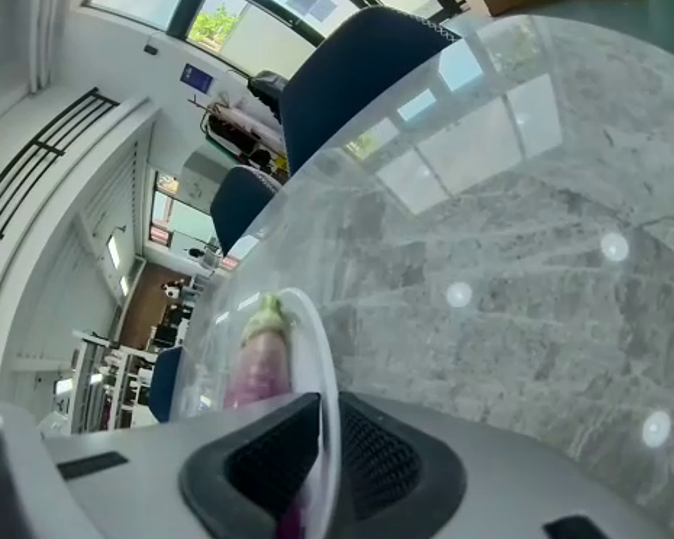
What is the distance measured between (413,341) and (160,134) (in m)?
4.744

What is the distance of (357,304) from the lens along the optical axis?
13.4 centimetres

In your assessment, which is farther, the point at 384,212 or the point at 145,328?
the point at 145,328

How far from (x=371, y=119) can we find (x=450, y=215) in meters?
0.189

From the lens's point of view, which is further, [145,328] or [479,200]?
[145,328]

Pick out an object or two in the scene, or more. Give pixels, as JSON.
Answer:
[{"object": "eggplant", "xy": [254, 352]}]

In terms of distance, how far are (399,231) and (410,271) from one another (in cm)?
3.0

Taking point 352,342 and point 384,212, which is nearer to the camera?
point 352,342

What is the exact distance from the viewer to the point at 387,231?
0.462 feet

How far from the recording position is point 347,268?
0.156 meters

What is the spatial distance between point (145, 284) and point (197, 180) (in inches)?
128.51

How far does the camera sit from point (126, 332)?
3717 mm

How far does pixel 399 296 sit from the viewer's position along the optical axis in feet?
0.374

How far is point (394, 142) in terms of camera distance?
17.6 centimetres

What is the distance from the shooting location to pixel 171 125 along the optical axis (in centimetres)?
274.9

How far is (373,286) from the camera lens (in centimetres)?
13.1

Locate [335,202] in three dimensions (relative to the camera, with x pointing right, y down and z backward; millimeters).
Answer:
(-1, -65, -209)

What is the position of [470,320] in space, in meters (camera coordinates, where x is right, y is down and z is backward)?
(0.056, 0.021, -0.082)
